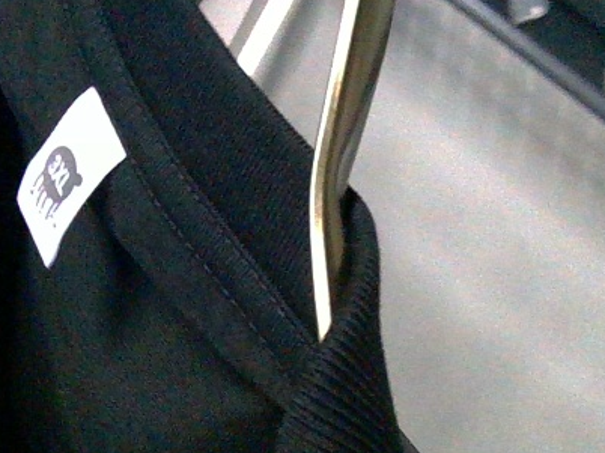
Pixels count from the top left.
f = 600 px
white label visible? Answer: Yes.
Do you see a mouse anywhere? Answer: No.
